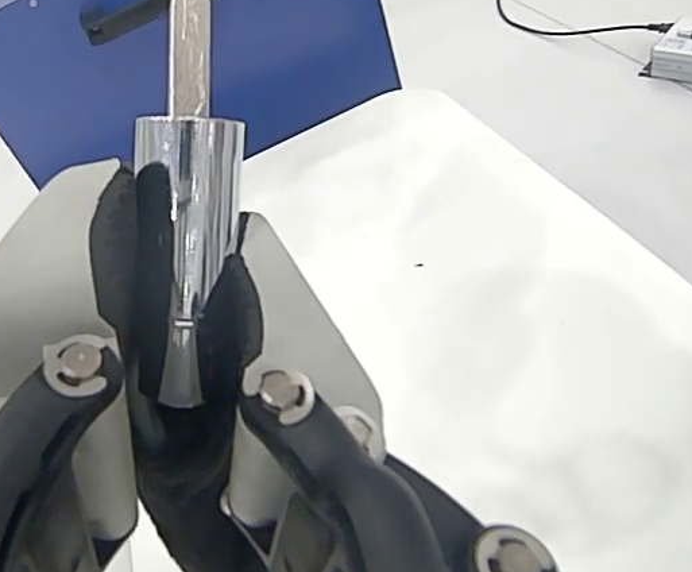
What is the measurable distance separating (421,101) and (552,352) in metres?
0.29

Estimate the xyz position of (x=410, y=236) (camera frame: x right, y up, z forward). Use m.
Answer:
(0.047, 0.037, 0.508)

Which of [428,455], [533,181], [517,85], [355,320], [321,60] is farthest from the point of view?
[517,85]

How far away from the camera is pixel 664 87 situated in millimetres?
1480

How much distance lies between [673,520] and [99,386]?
33.3cm

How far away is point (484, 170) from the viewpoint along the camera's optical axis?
53.7 cm

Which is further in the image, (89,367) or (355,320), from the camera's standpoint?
(355,320)

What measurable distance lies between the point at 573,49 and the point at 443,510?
1755 millimetres

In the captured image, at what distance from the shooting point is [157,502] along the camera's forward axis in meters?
0.11

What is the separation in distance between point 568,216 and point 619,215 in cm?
86.9

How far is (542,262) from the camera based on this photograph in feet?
1.52

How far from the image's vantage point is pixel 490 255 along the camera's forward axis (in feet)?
1.57

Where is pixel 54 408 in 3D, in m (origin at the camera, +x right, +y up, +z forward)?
(-0.037, -0.016, 0.078)

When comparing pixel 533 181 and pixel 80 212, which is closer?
pixel 80 212

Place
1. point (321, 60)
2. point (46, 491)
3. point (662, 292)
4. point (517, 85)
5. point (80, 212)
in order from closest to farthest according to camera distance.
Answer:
1. point (46, 491)
2. point (80, 212)
3. point (662, 292)
4. point (321, 60)
5. point (517, 85)

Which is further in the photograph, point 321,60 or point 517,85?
point 517,85

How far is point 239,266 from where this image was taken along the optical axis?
10.7 centimetres

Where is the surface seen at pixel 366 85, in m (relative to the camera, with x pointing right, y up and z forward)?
(0.023, 0.212, 0.695)

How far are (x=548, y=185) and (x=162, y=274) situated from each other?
17.55 inches

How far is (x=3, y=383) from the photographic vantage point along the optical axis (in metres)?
0.08

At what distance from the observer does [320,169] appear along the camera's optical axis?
0.59 m

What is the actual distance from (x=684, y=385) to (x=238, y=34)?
0.46 meters

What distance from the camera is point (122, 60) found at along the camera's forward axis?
1.891 feet
